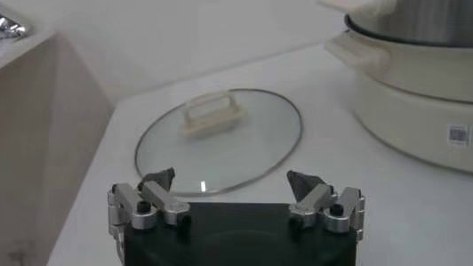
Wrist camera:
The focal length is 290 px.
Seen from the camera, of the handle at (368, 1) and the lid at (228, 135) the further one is the lid.
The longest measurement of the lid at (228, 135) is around 27.3 centimeters.
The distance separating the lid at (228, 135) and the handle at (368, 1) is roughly 27.8 centimeters.
